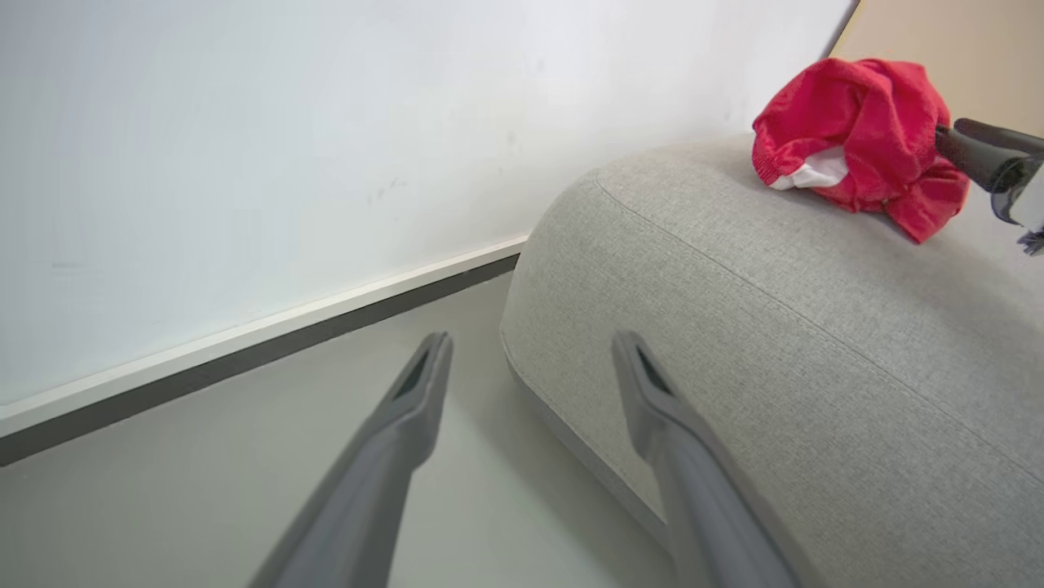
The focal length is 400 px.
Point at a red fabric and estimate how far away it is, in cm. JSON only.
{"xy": [864, 104], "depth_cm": 28.7}
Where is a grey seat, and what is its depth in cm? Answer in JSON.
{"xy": [846, 340], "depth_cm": 25.1}
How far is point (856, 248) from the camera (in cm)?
29.2
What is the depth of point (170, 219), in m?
0.344
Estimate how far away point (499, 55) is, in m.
0.473
